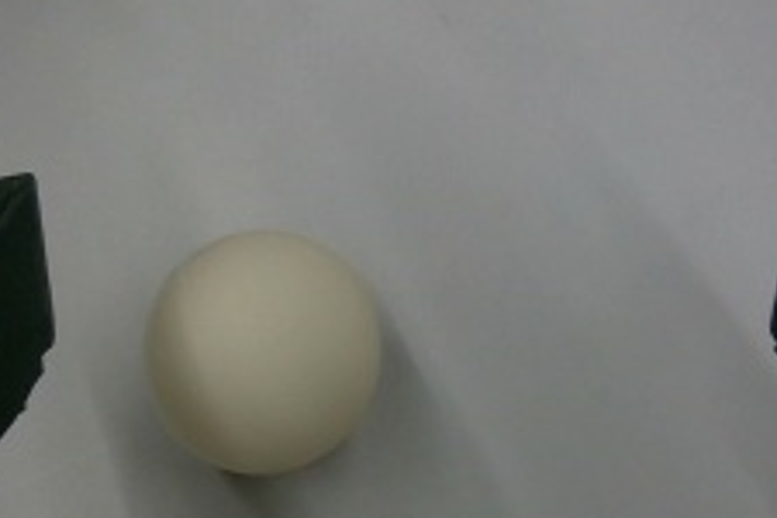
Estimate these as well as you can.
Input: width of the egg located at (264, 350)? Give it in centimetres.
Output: 3.8 centimetres
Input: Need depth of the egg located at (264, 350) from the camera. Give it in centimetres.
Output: 11.4 centimetres
